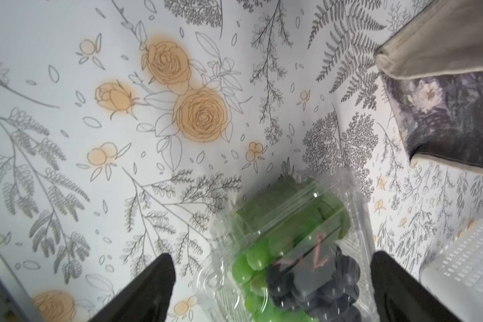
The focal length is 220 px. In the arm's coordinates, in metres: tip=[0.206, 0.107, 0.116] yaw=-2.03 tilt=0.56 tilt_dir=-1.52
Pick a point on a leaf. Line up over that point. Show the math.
Leaf: at (205, 41)
Going straight down, the gripper lands at: (209, 176)
Gap right in the picture ≈ 0.002 m
Gap up in the picture ≈ 0.098 m
Picture right, in the arm's axes = (cos(yaw), sin(yaw)) = (cos(-2.03), sin(-2.03)) = (-0.443, -0.896)
Picture up, in the arm's axes = (-sin(yaw), cos(yaw)) = (0.896, -0.443)
Move = gap right × picture right + gap up × picture up = 0.002 × (-0.443, -0.896) + 0.098 × (0.896, -0.443) = (0.087, -0.045) m
Target = tip + move = (0.206, 0.107) + (0.087, -0.045) = (0.293, 0.062) m
Length of the move = √(0.087² + (-0.045)²) = 0.098 m
Lined up to begin with (within 0.02 m)? 0.098 ≥ 0.02, so no
